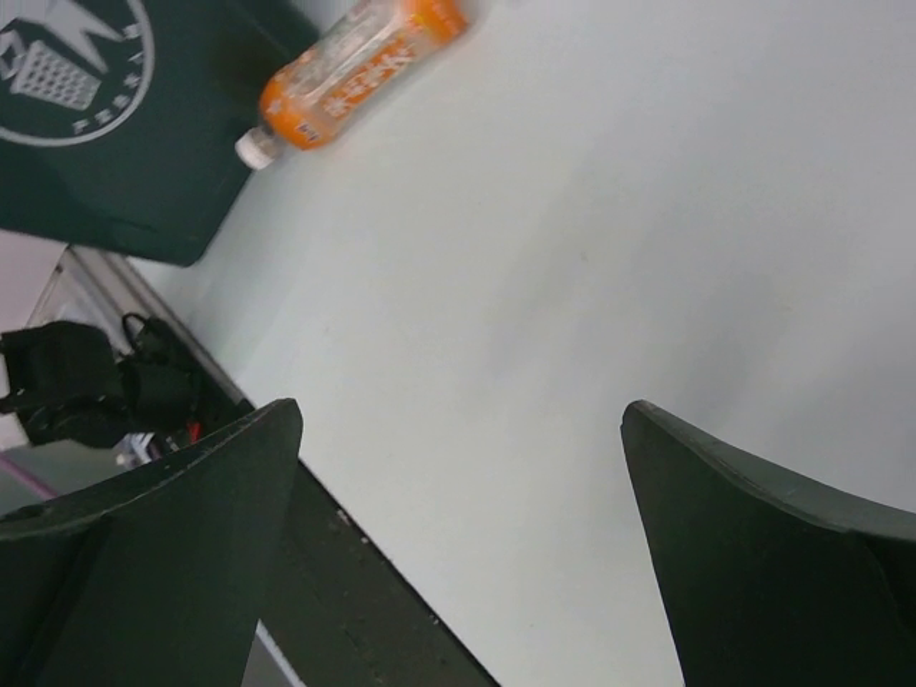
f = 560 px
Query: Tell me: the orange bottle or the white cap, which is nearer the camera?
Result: orange bottle
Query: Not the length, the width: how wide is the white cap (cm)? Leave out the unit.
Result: 3.2
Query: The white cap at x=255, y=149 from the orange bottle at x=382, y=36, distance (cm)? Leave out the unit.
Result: 14.6
